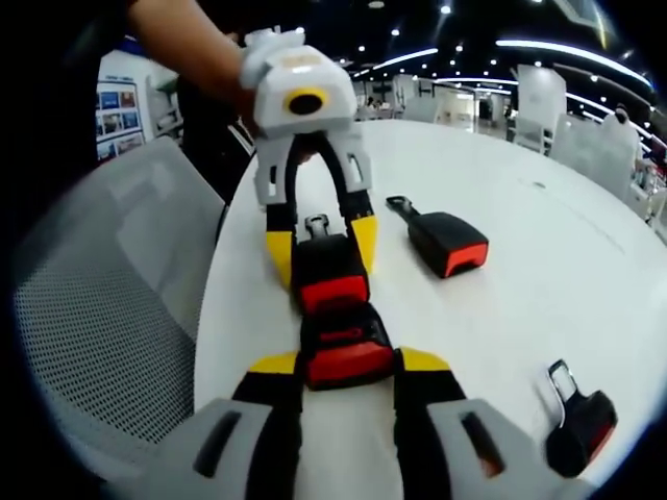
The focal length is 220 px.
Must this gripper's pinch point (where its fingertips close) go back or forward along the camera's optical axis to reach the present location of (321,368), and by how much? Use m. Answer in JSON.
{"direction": "back", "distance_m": 0.024}

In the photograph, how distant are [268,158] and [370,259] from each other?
117mm

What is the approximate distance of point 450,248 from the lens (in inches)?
6.03

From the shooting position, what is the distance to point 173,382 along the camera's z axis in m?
0.121

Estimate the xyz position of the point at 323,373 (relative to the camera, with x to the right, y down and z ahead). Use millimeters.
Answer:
(-9, 60, 102)

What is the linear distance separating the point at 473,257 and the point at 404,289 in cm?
6.5

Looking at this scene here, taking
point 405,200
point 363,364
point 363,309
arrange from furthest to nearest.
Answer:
point 405,200 > point 363,309 > point 363,364

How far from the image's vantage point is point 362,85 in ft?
15.995

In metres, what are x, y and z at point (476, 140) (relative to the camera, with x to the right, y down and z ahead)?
(0.560, -0.482, 0.697)

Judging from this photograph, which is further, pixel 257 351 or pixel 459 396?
pixel 257 351

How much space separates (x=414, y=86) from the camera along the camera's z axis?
4486 mm

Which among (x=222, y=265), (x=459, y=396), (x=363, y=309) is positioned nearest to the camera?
(x=459, y=396)

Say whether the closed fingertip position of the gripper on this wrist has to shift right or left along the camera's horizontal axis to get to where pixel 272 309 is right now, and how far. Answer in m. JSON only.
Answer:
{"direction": "left", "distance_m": 0.059}

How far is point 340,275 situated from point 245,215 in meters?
0.243

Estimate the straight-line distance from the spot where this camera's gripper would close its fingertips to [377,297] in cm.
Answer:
5.5

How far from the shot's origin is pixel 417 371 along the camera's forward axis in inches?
3.24

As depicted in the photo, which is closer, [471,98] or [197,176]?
[197,176]

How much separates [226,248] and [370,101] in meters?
6.536

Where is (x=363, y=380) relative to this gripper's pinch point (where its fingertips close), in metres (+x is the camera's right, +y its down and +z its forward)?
(0.008, 0.005, -0.021)

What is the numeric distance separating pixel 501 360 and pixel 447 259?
86mm

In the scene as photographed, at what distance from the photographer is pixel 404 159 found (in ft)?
1.485

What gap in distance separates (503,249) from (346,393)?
0.203 m

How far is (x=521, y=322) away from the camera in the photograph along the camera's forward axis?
4.77 inches

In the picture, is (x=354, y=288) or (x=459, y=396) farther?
(x=354, y=288)

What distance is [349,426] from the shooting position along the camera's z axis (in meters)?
0.094

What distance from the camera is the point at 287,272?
172mm

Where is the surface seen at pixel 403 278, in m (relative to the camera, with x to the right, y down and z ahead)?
(0.051, 0.018, 0.176)
